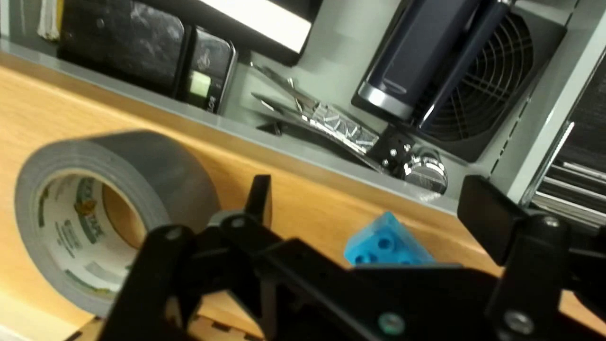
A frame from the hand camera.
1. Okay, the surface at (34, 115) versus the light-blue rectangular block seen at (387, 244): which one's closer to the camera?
The light-blue rectangular block seen at (387, 244)
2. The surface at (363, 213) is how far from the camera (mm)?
Approx. 210mm
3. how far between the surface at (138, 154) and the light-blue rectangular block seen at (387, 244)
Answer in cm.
Approx. 14.6cm
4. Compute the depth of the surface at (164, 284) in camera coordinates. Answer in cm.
Approx. 8.6cm
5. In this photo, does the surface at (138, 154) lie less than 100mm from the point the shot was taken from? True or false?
False
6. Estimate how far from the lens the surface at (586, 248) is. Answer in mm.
Approx. 111mm
